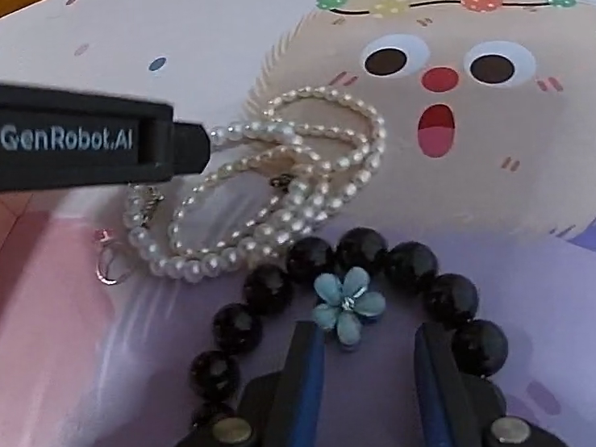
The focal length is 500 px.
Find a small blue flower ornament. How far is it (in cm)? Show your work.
Location: (350, 301)
Endpoints: (316, 277), (370, 322)
Size in the image = √((370 − 316)² + (322 − 277)²) = 70 px
True size ≈ 2.0 cm
Depth = focal length × true size ÷ size in the image = 500 × 2.0 ÷ 70 = 14.3 cm
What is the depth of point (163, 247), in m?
0.171
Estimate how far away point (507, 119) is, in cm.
17.4
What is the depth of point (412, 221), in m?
0.158
